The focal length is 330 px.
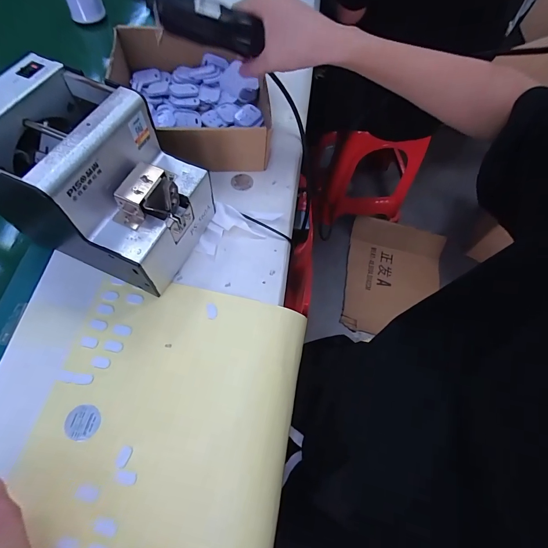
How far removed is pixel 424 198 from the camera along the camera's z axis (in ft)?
4.54

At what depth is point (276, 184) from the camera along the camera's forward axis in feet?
1.45

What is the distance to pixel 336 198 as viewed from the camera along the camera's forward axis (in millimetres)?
1248

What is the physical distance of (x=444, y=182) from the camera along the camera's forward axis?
1338 mm

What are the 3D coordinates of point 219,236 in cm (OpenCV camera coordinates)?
(-6.5, -4.5, 39.5)

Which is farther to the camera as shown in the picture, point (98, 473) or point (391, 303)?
point (391, 303)

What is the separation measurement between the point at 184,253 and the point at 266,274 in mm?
98

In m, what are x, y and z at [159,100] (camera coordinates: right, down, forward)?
(-0.164, -0.248, 0.469)

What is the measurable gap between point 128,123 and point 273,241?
0.636 feet

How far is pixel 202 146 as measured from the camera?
1.313 ft

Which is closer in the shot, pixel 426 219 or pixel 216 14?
pixel 216 14

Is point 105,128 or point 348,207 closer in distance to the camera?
point 105,128

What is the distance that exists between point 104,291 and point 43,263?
83mm

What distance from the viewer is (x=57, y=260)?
36.5 centimetres

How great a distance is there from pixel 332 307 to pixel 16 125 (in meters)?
1.02

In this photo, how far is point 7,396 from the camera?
30.7cm

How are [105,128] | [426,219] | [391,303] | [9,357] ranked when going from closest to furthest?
1. [105,128]
2. [9,357]
3. [391,303]
4. [426,219]

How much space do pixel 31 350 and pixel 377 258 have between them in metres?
1.17

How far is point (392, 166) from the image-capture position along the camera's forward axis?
4.643 feet

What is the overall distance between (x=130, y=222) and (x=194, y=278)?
9.5 cm

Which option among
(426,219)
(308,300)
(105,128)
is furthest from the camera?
(426,219)

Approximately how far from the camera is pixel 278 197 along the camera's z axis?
432 mm

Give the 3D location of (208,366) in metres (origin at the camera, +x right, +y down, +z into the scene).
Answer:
(-0.068, 0.095, 0.339)
